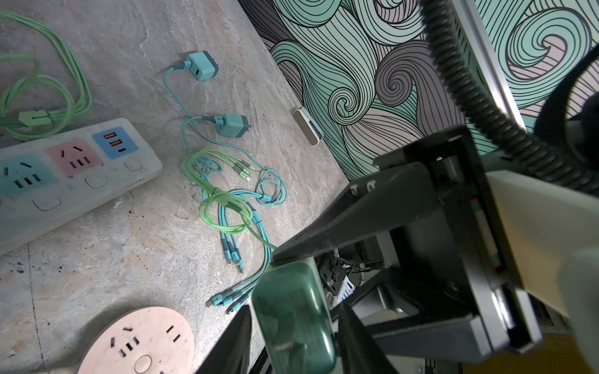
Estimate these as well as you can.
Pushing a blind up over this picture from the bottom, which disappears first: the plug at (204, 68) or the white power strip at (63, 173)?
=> the white power strip
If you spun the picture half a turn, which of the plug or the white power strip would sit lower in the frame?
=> the plug
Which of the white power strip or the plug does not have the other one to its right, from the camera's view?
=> the plug
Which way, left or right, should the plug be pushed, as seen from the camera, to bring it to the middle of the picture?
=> right
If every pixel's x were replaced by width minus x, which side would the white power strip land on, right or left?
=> right
